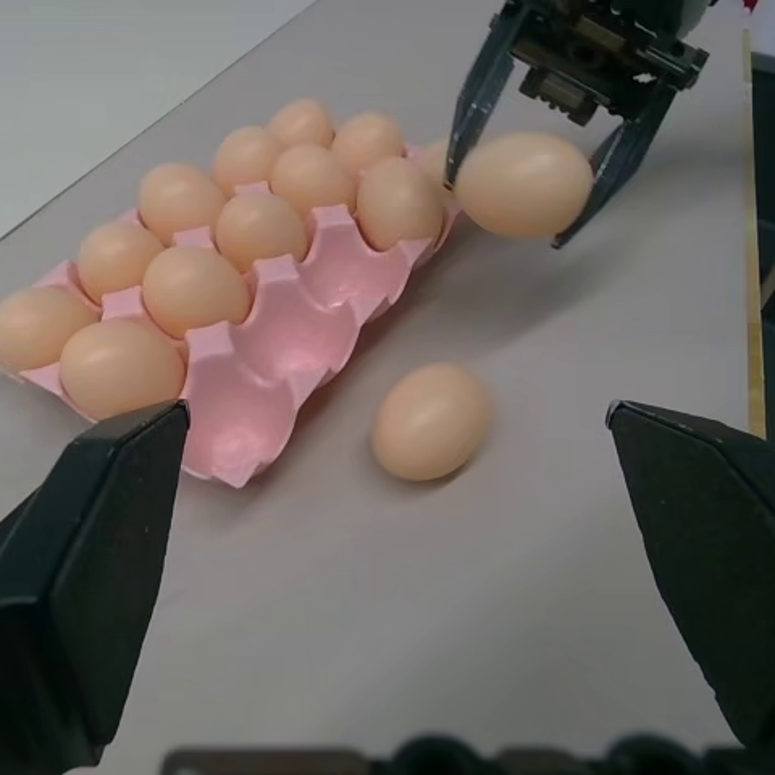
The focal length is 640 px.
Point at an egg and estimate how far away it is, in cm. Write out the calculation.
Position in the image: (527, 181)
Endpoints: (456, 184), (591, 184)
Span in the image = 591 - 456 = 135 px
Real span ≈ 4.8 cm
Depth = focal length × real span / span in the image = 640 × 4.8 / 135 = 22.8 cm
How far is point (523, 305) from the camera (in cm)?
28.8
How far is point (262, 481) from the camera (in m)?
0.230
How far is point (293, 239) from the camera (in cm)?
26.8
